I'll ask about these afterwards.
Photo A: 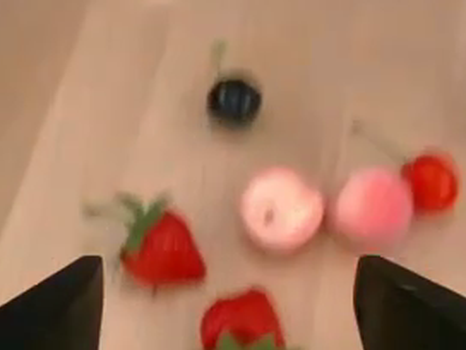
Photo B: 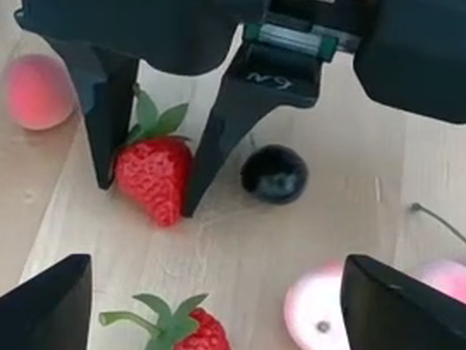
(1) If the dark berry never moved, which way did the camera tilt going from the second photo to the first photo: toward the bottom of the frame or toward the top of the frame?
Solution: toward the bottom of the frame
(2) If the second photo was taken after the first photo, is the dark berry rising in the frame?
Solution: no
